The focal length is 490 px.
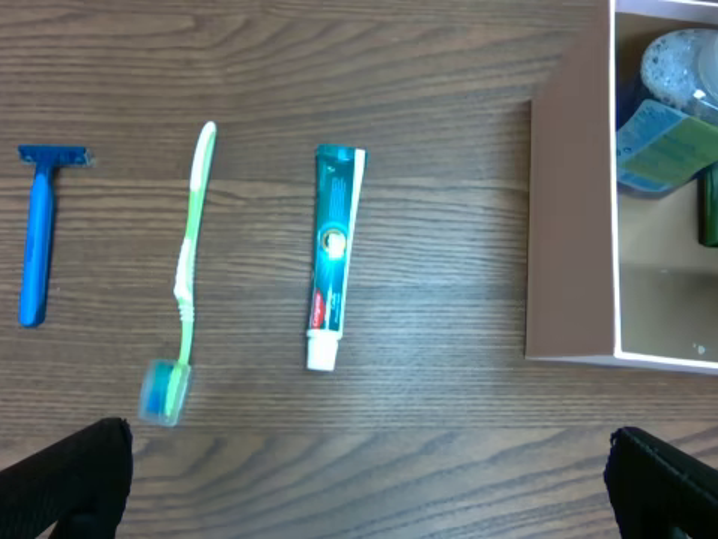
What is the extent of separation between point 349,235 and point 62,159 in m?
0.187

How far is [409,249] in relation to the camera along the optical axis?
0.317 meters

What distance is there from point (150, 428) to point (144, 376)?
31 millimetres

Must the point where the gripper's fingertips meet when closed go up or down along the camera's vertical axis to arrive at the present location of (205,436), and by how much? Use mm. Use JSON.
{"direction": "down", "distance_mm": 65}

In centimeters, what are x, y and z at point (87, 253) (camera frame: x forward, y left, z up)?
(30.6, 16.9, 1.0)

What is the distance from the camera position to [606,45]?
0.770 ft

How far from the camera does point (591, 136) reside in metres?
0.246

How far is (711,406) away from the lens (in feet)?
1.006

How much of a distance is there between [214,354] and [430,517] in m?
0.162

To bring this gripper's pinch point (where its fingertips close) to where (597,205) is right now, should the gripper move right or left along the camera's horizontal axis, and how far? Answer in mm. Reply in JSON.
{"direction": "right", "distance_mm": 116}

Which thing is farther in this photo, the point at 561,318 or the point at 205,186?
the point at 205,186

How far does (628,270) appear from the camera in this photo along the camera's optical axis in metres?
0.320

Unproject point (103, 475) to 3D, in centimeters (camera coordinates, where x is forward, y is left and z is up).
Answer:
(8.7, 4.5, -3.6)

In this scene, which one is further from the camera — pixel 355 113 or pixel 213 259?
pixel 355 113

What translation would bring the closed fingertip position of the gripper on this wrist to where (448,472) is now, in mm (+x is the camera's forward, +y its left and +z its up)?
(196, -52, -89)

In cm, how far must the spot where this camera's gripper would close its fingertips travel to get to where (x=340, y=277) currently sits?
20.1

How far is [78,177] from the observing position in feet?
1.034

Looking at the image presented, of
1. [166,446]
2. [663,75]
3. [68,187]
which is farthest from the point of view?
[68,187]

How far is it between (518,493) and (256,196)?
0.810 feet

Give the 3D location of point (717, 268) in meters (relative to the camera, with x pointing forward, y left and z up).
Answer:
(0.323, -0.245, 0.001)

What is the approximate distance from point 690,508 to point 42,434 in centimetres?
32.2

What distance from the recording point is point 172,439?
0.287 metres

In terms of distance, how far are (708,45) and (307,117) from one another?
227 millimetres

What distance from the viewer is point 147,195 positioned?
1.033 feet

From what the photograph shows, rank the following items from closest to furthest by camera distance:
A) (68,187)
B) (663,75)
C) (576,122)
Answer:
(663,75) → (576,122) → (68,187)

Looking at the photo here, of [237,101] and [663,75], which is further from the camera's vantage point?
[237,101]

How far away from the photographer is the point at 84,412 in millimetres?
288
